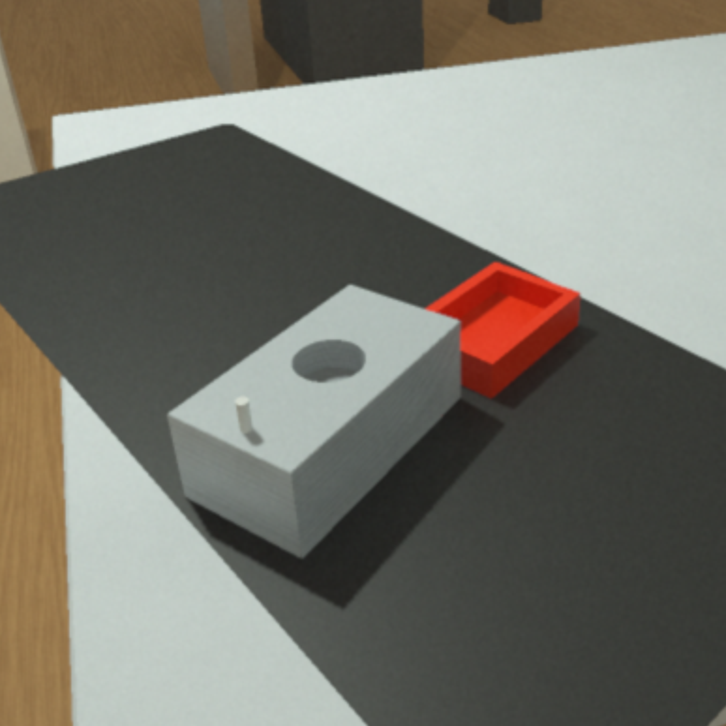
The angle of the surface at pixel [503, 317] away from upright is 90°.
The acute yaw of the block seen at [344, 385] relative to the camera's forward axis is 39°.
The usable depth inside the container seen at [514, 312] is 16 mm.
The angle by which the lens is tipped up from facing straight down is 55°.
